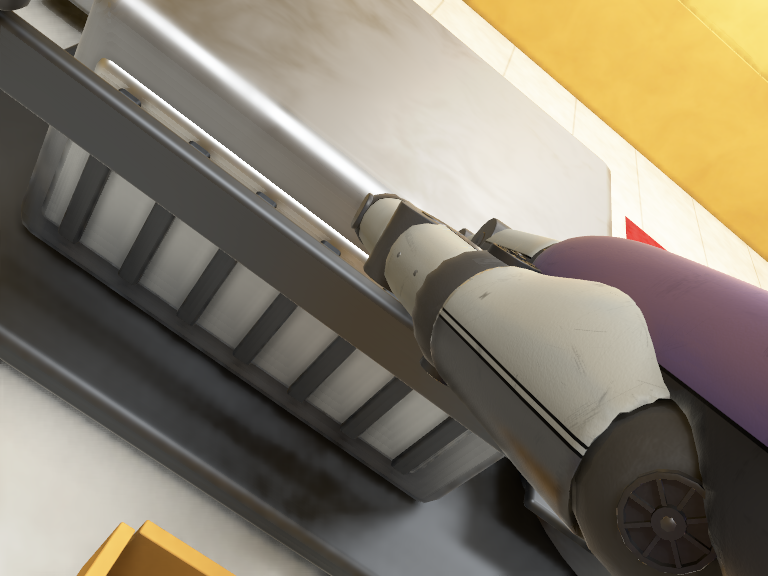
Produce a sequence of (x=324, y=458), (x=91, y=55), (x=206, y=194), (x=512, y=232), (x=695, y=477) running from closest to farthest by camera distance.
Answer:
(x=695, y=477) → (x=512, y=232) → (x=206, y=194) → (x=91, y=55) → (x=324, y=458)

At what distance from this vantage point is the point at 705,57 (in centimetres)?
458.2

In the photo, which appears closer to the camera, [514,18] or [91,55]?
[91,55]

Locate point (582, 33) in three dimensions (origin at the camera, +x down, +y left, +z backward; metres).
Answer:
(-1.793, -1.399, -4.701)

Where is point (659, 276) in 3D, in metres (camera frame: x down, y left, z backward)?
(-0.003, -0.063, -0.152)

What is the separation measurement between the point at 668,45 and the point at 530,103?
4.559 metres

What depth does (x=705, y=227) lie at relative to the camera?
4.869m

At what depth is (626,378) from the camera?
13.0 cm

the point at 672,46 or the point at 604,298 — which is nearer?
the point at 604,298

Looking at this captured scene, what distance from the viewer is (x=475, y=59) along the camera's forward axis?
0.672 meters

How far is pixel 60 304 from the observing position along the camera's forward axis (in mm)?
505

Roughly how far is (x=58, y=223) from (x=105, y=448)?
0.170 metres

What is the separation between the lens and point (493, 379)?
15.4 centimetres

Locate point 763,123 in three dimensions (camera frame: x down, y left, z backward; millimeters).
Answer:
(-1164, -2685, -4720)

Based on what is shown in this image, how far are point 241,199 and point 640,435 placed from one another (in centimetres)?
25.8

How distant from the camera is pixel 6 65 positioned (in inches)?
12.96

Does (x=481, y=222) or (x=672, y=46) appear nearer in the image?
(x=481, y=222)

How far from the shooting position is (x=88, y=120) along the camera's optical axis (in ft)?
1.099

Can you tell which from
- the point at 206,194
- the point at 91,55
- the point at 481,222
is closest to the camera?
the point at 206,194

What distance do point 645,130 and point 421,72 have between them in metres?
4.887

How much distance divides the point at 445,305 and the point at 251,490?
0.375 m

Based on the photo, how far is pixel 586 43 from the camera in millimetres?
4730

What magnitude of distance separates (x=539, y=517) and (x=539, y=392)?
560 millimetres
